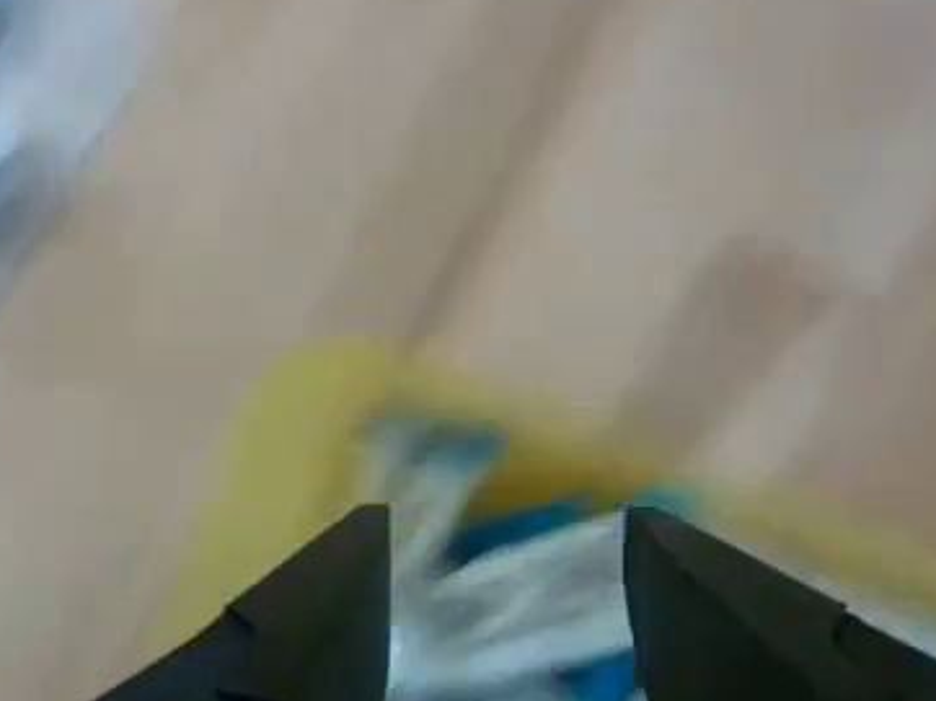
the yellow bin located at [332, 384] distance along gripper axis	4.8 in
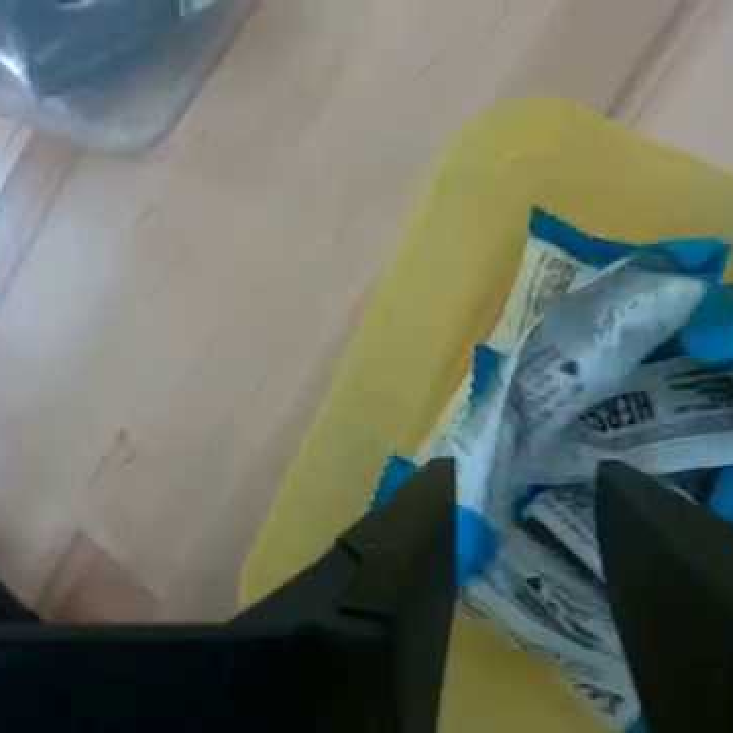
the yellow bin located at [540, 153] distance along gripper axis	4.1 in
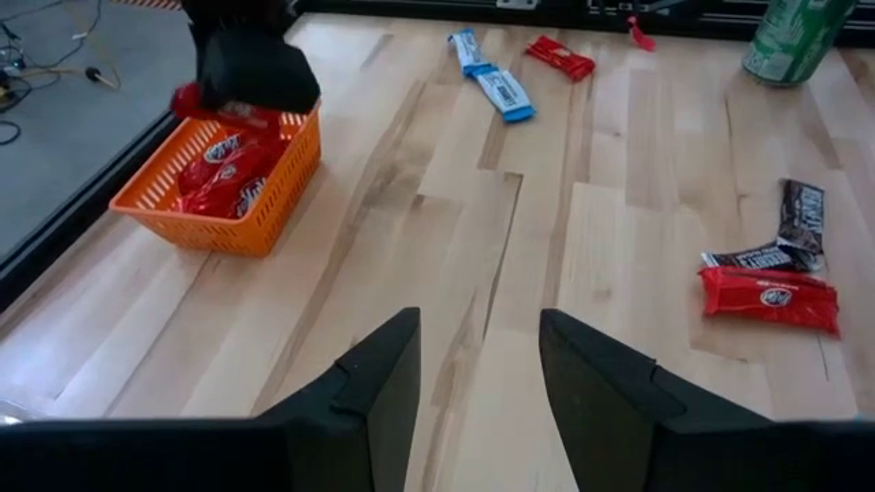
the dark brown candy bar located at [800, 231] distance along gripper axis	8.6 in
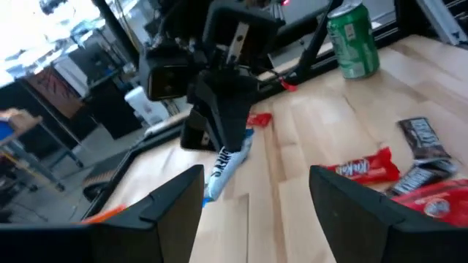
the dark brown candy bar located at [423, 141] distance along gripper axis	5.6 in
